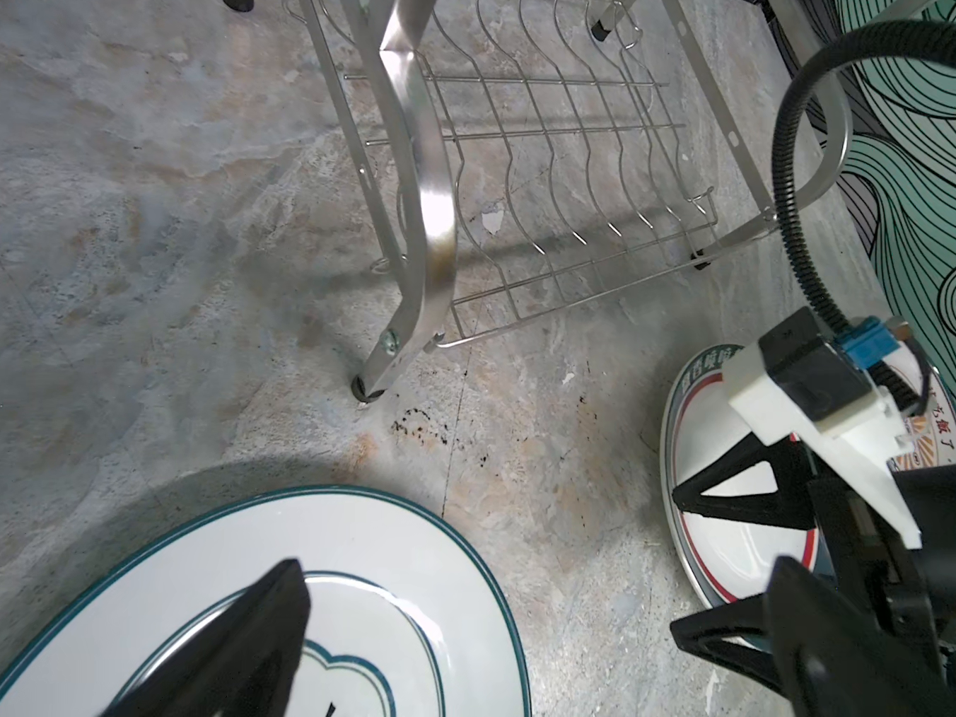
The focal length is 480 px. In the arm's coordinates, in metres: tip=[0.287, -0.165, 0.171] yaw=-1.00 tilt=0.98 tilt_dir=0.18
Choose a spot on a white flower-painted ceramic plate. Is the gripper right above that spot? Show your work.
White flower-painted ceramic plate: pixel (412, 636)
Spot straight below the gripper: (365, 553)
Offset right in the picture ≈ 0.029 m
Offset up in the picture ≈ -0.034 m
Picture right, in the arm's axes = (cos(yaw), sin(yaw)) = (cos(-1.00), sin(-1.00)) = (0.540, -0.841)
Picture up, in the arm's axes = (-sin(yaw), cos(yaw)) = (0.841, 0.540)
Move = offset right × picture right + offset up × picture up = 0.029 × (0.540, -0.841) + (-0.034) × (0.841, 0.540) = (-0.013, -0.043) m
New position = tip + move = (0.287, -0.165) + (-0.013, -0.043) = (0.274, -0.208) m
Length of the move = √((-0.013)² + (-0.043)²) = 0.045 m
Lined up (within 0.02 m)? 0.045 ≥ 0.02, so no
